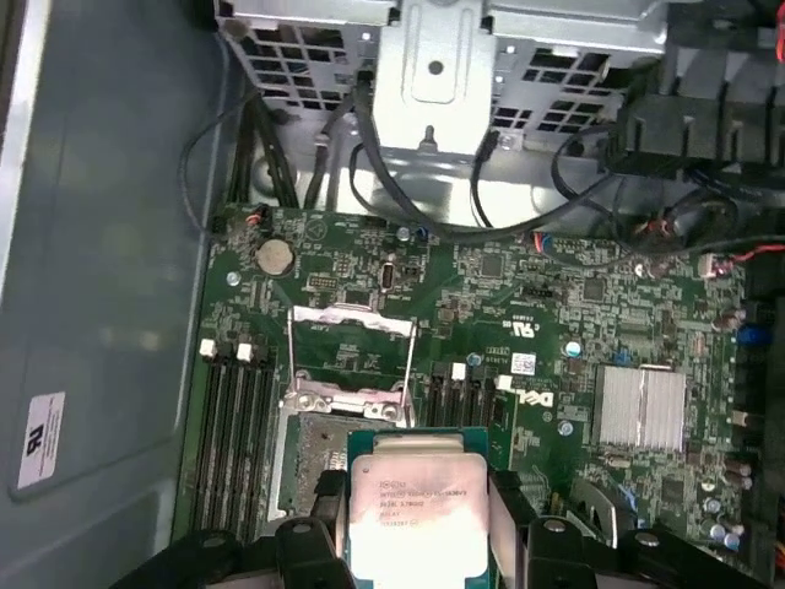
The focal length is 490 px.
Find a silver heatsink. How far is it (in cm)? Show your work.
Pixel: (639, 404)
Opposite edges: (594, 404), (684, 411)
Size in pixels = sqrt((684 - 594)^2 + (411 - 404)^2) = 90 px
True size ≈ 4.6 cm
Distance = focal length * true size / size in pixels = 490 * 4.6 / 90 = 25.0 cm
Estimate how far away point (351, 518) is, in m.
0.150
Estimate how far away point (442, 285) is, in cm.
27.6
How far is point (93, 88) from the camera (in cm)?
17.1
